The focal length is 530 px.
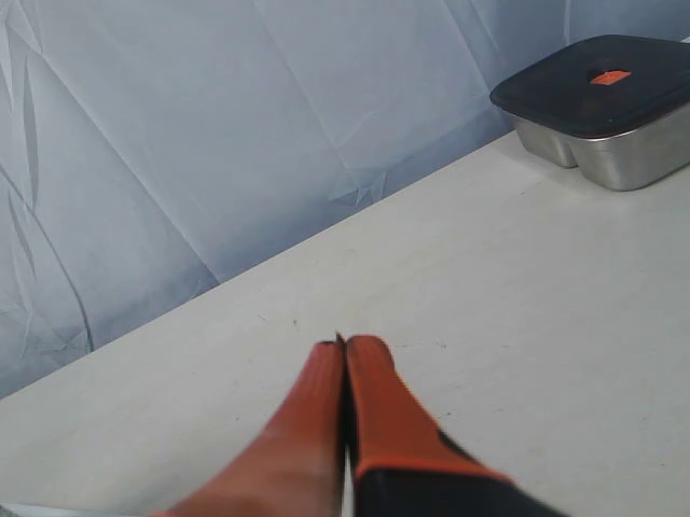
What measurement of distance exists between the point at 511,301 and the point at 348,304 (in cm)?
17.1

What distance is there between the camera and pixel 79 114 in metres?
0.675

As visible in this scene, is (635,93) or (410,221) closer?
(635,93)

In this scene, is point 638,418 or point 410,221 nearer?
point 638,418

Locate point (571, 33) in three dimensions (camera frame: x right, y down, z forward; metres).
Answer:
(0.307, -0.274, 0.722)

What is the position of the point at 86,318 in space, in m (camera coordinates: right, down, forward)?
(-0.378, 0.119, 0.789)

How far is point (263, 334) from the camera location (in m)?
0.573

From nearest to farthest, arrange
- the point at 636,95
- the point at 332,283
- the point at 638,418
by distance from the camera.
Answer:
1. the point at 638,418
2. the point at 636,95
3. the point at 332,283

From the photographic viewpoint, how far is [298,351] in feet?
1.700

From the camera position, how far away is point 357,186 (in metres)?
0.769

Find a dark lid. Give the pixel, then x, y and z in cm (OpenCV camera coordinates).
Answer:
(606, 105), at (24.0, -12.1, 49.0)

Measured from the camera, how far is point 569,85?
563mm

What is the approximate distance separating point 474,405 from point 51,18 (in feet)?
2.059

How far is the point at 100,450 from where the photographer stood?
0.530 m

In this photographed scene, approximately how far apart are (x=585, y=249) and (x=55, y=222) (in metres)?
0.656

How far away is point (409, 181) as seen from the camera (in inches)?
30.57

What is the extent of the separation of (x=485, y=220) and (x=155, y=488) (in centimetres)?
39.8

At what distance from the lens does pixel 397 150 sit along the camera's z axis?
753mm
